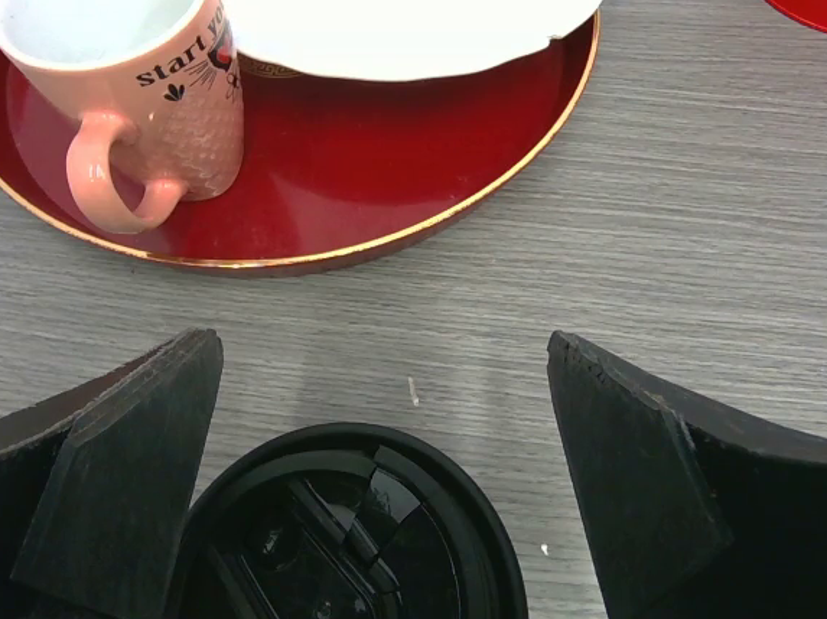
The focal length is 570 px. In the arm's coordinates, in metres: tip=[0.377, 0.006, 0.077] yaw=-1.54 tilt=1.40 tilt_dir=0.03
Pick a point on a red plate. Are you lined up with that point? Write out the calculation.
Red plate: pixel (358, 169)
Where the gripper would land, going straight down: (391, 414)
Error right in the picture ≈ -0.014 m
Error up in the picture ≈ 0.106 m
Picture right, in the arm's axes = (cos(yaw), sin(yaw)) = (cos(-1.54), sin(-1.54)) = (0.031, -1.000)
Picture up, in the arm's axes = (-sin(yaw), cos(yaw)) = (1.000, 0.031)
Move = error right × picture right + error up × picture up = -0.014 × (0.031, -1.000) + 0.106 × (1.000, 0.031) = (0.106, 0.017) m
Target = tip + move = (0.377, 0.006) + (0.106, 0.017) = (0.483, 0.023) m
Length of the move = √(0.106² + 0.017²) = 0.107 m
Lined up (within 0.02 m)? 0.107 ≥ 0.02, so no
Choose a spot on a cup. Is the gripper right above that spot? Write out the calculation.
Cup: pixel (108, 15)
Where the gripper would land, going straight down: (391, 414)
Error right in the picture ≈ -0.093 m
Error up in the picture ≈ 0.113 m
Picture right, in the arm's axes = (cos(yaw), sin(yaw)) = (cos(-1.54), sin(-1.54)) = (0.031, -1.000)
Picture up, in the arm's axes = (-sin(yaw), cos(yaw)) = (1.000, 0.031)
Move = error right × picture right + error up × picture up = -0.093 × (0.031, -1.000) + 0.113 × (1.000, 0.031) = (0.110, 0.097) m
Target = tip + move = (0.377, 0.006) + (0.110, 0.097) = (0.487, 0.103) m
Length of the move = √(0.110² + 0.097²) = 0.147 m
Lined up (within 0.02 m)? 0.147 ≥ 0.02, so no
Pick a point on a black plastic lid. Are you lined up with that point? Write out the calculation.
Black plastic lid: pixel (342, 520)
Where the gripper would land, going straight down: (391, 414)
Error right in the picture ≈ -0.010 m
Error up in the picture ≈ -0.043 m
Picture right, in the arm's axes = (cos(yaw), sin(yaw)) = (cos(-1.54), sin(-1.54)) = (0.031, -1.000)
Picture up, in the arm's axes = (-sin(yaw), cos(yaw)) = (1.000, 0.031)
Move = error right × picture right + error up × picture up = -0.010 × (0.031, -1.000) + (-0.043) × (1.000, 0.031) = (-0.043, 0.009) m
Target = tip + move = (0.377, 0.006) + (-0.043, 0.009) = (0.334, 0.015) m
Length of the move = √((-0.043)² + 0.009²) = 0.044 m
Lined up (within 0.02 m)? 0.044 ≥ 0.02, so no
